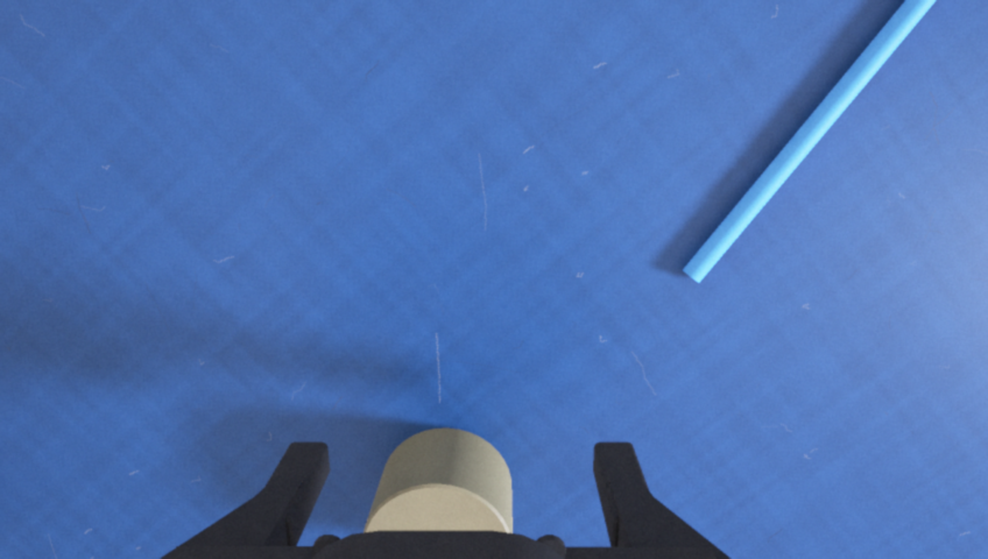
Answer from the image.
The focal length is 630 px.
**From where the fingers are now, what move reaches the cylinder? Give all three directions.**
0.2 inches to the left, then 0.3 inches down, then 0.0 inches back

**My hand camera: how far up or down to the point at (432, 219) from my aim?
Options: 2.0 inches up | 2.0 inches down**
2.0 inches up

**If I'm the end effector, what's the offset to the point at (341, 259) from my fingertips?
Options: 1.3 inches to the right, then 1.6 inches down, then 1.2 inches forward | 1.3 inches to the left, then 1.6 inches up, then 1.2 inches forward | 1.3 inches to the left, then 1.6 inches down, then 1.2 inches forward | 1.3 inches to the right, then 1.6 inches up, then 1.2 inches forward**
1.3 inches to the left, then 1.6 inches up, then 1.2 inches forward

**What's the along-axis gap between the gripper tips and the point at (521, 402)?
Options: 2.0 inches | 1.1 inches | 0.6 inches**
1.1 inches

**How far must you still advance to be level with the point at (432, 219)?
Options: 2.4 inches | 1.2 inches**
1.2 inches

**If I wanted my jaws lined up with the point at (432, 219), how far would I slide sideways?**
0.3 inches to the left

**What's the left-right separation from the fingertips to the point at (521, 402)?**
0.6 inches to the right

